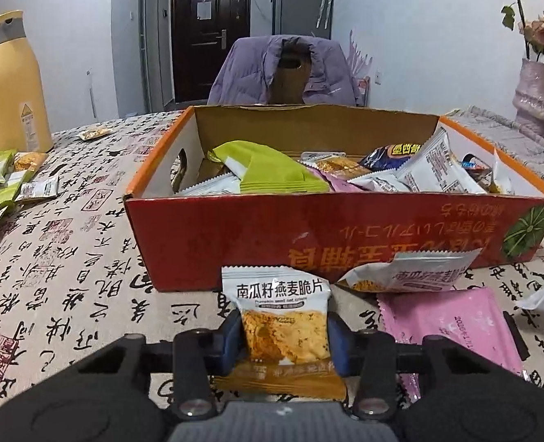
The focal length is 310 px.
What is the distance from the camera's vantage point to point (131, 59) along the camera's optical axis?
101.59 inches

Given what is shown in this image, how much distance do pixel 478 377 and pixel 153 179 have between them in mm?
197

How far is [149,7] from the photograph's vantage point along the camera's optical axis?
289.8 cm

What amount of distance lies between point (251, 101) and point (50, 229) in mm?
1007

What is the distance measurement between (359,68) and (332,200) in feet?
7.575

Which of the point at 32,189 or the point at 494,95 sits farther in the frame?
the point at 494,95

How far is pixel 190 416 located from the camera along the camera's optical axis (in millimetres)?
53

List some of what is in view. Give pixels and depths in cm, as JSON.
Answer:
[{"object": "pink packet", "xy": [448, 322], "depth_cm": 13.9}, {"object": "red box", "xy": [329, 232], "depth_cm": 16.8}, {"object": "oat crisp packet", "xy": [278, 318], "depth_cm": 14.2}]

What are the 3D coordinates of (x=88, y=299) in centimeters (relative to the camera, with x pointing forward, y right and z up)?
(18.1, -12.8, -5.2)

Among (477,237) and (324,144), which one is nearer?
(477,237)

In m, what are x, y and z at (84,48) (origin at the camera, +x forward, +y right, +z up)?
(1.982, -1.642, 1.539)

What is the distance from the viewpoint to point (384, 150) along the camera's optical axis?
1.023 feet

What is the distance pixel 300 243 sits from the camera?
0.561ft

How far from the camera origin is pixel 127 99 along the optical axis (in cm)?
258.1

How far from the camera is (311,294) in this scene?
154 millimetres

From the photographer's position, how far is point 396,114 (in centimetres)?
35.3

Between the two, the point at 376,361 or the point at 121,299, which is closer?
the point at 376,361

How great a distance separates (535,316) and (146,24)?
4.085 metres
